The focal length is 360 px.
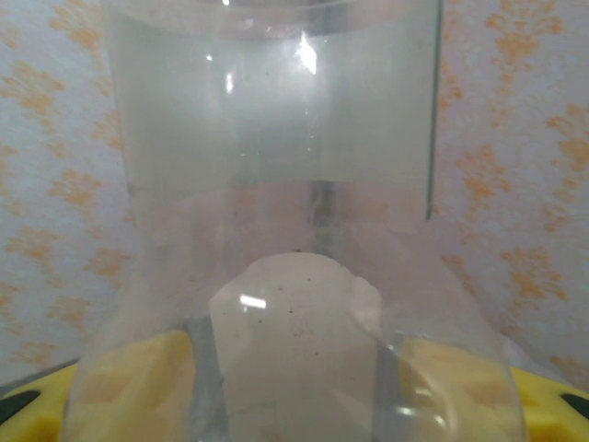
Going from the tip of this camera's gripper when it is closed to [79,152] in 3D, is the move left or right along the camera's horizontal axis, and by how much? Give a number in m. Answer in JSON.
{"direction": "left", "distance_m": 0.269}

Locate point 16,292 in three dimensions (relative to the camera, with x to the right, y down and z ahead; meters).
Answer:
(-0.387, 0.102, 0.488)

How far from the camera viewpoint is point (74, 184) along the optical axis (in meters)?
0.453

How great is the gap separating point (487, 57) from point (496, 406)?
0.989 ft

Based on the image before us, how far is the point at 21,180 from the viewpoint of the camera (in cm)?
42.6

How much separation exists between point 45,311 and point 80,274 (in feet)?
0.254

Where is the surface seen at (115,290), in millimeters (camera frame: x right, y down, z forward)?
(-281, 112, 550)

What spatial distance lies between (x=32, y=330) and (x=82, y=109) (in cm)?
34.2

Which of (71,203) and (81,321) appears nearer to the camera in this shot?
(71,203)

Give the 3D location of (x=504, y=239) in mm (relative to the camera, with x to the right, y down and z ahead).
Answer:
(184, 19, 318)

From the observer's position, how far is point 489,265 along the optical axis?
342mm

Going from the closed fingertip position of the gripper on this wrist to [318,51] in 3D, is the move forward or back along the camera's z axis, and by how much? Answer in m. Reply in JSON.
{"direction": "forward", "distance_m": 0.151}

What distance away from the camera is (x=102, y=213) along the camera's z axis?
486 millimetres

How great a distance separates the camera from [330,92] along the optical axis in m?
0.250

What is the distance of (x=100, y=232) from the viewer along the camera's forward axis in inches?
19.61

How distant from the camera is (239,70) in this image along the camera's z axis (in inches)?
9.91

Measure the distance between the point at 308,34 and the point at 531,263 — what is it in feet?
0.837

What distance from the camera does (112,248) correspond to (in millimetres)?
517

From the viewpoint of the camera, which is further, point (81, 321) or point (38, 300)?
point (81, 321)

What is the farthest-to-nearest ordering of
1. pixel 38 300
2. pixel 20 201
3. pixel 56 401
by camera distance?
1. pixel 38 300
2. pixel 20 201
3. pixel 56 401

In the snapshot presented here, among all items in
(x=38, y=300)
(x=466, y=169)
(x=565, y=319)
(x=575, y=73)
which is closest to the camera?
(x=575, y=73)

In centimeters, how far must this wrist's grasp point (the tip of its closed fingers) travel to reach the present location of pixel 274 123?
19.6

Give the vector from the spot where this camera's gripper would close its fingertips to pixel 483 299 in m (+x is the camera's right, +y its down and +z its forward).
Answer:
(0.186, 0.047, 0.267)

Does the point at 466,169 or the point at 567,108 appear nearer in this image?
the point at 567,108

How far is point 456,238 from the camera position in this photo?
1.226ft

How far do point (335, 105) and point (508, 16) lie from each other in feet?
0.480

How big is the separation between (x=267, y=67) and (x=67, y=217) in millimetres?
372
